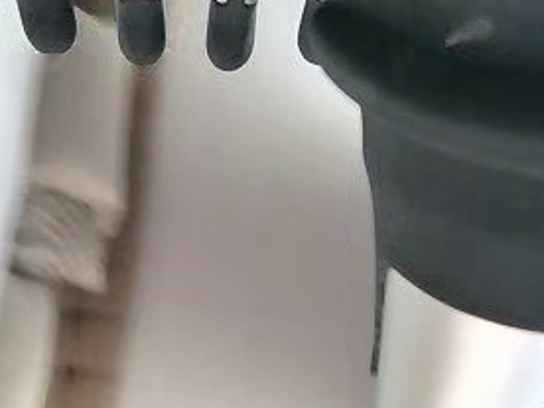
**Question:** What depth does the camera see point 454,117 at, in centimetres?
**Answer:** 6.8 cm

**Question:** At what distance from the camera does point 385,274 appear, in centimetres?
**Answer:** 9.1 cm

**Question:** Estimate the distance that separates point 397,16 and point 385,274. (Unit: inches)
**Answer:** 1.4 in

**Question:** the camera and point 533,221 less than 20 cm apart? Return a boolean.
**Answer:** true

